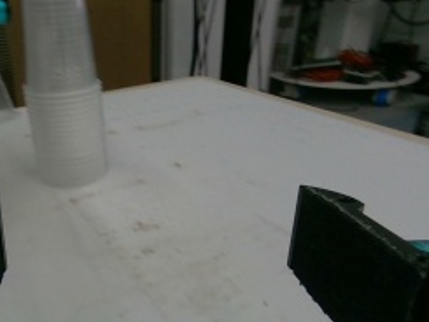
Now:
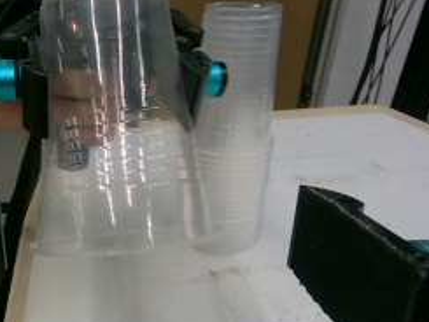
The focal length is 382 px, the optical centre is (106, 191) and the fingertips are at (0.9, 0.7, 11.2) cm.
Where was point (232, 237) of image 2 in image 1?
[83, 169]
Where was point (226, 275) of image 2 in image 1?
[83, 199]
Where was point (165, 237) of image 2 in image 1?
out of view
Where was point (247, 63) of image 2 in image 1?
[61, 17]
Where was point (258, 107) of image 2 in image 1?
[80, 53]
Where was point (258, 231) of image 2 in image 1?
[106, 168]
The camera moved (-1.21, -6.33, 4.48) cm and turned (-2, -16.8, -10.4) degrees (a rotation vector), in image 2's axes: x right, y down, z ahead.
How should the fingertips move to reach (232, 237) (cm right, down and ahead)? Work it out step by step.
Match in image 1: (83, 169)
Lens distortion: small
Corrected for the turn = (83, 169) rotated by (2, 16.8, 10.4) degrees = (202, 161)
Parallax in y = 161 - 237 = -76 px
Pixels from centre = 161 - 191 = -30 px
Depth = (focal length · move down - pixels from centre · move ahead) / parallax = (382 · (-6.33) - (-30) · 4.48) / (-76) = (-2418.06 - (-134.4)) / (-76) = -2283.66 / (-76) = 30.0 cm
Right of the camera = (x - centre x) · depth / focal length = (232 - 106) · 30.0 / 382 = 9.9 cm
Down from the camera = (y - centre y) · depth / focal length = (237 - 191) · 30.0 / 382 = 3.6 cm
Offset = (right, down, depth) - fingertips = (9.9, 3.6, 30.0) - (0.9, 0.7, 11.2) = (9.0, 2.9, 18.8) cm
Between the fingers? no
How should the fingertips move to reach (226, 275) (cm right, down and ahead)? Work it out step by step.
Match in image 1: (83, 199)
Lens distortion: small
Corrected for the turn = (83, 199) rotated by (2, 16.8, 10.4) degrees = (196, 192)
Parallax in y = 192 - 275 = -83 px
Pixels from centre = 192 - 191 = 1 px
Depth = (focal length · move down - pixels from centre · move ahead) / parallax = (382 · (-6.33) - 1 · 4.48) / (-83) = (-2418.06 - 4.48) / (-83) = -2422.54 / (-83) = 29.2 cm
Right of the camera = (x - centre x) · depth / focal length = (226 - 106) · 29.2 / 382 = 9.2 cm
Down from the camera = (y - centre y) · depth / focal length = (275 - 191) · 29.2 / 382 = 6.4 cm
Offset = (right, down, depth) - fingertips = (9.2, 6.4, 29.2) - (0.9, 0.7, 11.2) = (8.3, 5.7, 18.0) cm
Between the fingers? no
